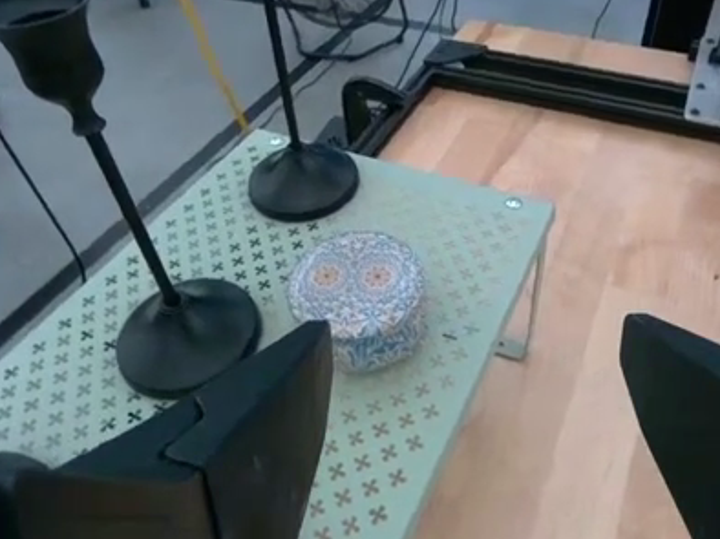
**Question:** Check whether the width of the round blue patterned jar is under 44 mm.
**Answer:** No.

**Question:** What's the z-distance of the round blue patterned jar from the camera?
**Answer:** 268 mm.

